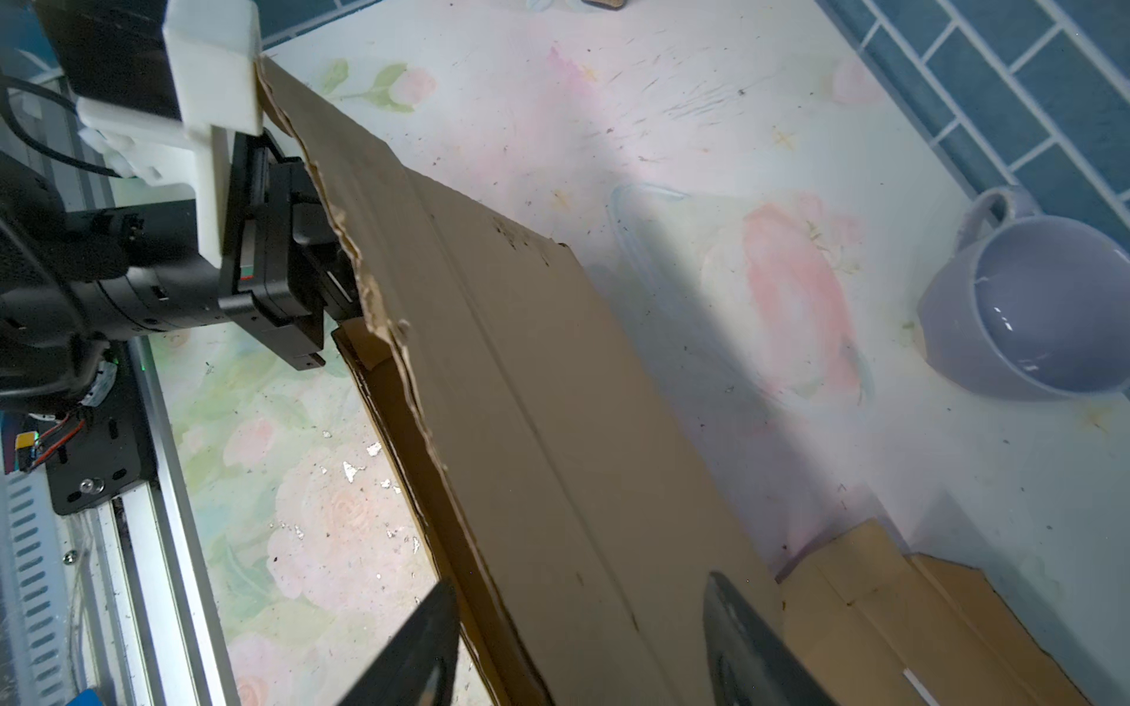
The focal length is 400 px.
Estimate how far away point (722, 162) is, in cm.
37.7
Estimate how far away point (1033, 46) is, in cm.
31.6
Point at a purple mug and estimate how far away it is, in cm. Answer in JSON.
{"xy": [1033, 306], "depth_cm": 31.1}
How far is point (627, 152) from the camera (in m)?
0.38
